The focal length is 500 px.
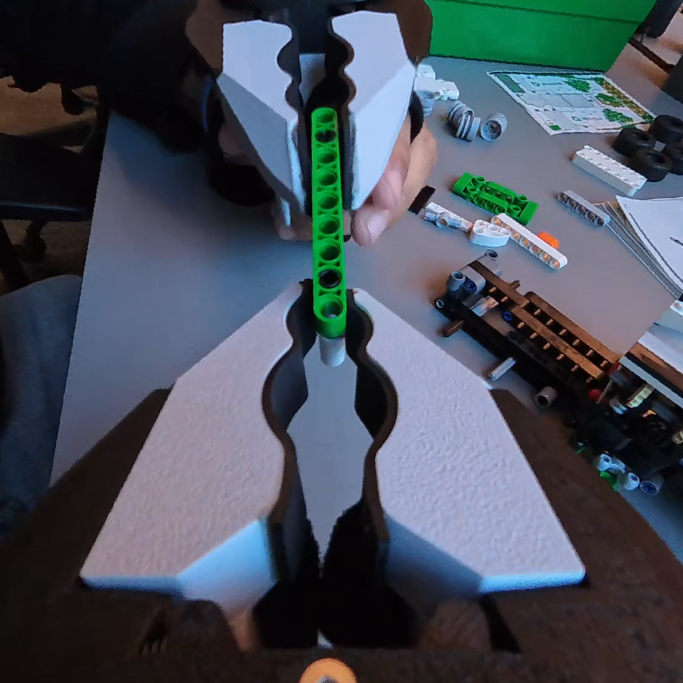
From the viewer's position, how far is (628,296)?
312 mm

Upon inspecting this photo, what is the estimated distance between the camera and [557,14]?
1.604ft

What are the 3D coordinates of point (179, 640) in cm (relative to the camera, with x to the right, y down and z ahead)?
(-1.9, 3.4, 5.7)

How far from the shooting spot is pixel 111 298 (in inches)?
9.72

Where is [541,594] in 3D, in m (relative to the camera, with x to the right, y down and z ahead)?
(0.025, 0.031, 0.062)

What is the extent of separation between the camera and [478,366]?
0.257 m

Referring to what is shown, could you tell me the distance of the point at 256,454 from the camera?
0.267 feet

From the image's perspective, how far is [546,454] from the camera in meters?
0.081

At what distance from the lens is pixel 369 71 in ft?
0.527

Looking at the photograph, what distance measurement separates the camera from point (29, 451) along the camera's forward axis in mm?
327

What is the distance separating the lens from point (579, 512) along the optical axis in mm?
72
